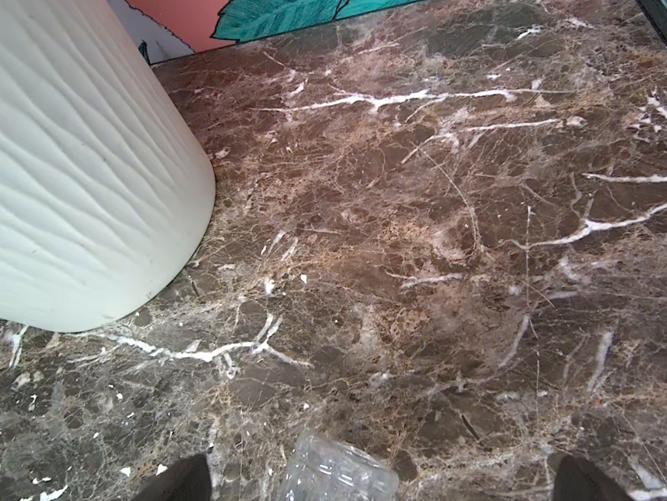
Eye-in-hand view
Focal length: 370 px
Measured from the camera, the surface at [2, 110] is 213 mm away.
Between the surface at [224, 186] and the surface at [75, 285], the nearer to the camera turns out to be the surface at [75, 285].
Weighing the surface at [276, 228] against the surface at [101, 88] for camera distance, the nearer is the surface at [101, 88].
